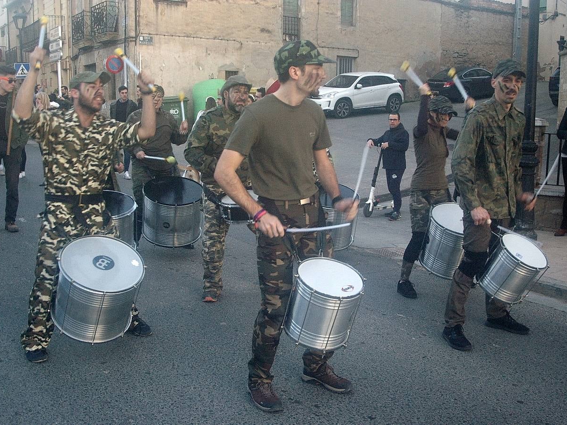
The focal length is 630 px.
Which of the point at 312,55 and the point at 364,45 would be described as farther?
the point at 364,45

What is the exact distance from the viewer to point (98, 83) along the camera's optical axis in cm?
404

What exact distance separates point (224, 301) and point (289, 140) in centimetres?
257

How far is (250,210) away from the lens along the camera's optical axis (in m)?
3.23

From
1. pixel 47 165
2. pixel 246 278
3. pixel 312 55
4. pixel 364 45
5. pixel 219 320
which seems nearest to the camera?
pixel 312 55

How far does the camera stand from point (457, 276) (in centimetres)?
460

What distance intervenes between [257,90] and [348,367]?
39.9ft

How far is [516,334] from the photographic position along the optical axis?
479 centimetres

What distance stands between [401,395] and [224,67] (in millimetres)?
23218

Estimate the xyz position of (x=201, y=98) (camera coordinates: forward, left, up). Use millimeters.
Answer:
(23842, 3132, 4336)

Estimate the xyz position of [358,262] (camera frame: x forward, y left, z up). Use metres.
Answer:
(7.22, -0.86, -0.58)

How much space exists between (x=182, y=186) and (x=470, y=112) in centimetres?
298

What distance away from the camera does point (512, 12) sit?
33.3 meters

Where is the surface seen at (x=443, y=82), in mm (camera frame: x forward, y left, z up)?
(23373, -6008, 4857)

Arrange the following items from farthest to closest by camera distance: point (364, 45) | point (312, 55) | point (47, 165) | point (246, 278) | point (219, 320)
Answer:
1. point (364, 45)
2. point (246, 278)
3. point (219, 320)
4. point (47, 165)
5. point (312, 55)

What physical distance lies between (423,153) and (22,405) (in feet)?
13.3

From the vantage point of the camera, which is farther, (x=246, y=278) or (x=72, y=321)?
(x=246, y=278)

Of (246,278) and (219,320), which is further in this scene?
(246,278)

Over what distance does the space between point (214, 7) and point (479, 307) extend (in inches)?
863

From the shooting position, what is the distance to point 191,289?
5864 mm

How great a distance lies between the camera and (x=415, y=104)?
28.4 metres

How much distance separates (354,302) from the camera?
3.34 meters

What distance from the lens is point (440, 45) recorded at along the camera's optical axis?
31.3 m
